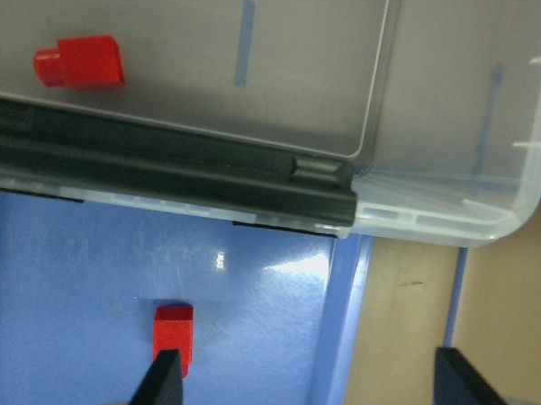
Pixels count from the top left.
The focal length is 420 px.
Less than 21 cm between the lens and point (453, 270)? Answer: No.
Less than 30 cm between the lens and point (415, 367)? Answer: No.
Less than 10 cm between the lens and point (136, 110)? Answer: No.
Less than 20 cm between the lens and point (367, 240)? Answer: No.
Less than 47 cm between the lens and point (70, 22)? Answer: Yes.
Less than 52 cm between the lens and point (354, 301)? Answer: Yes.
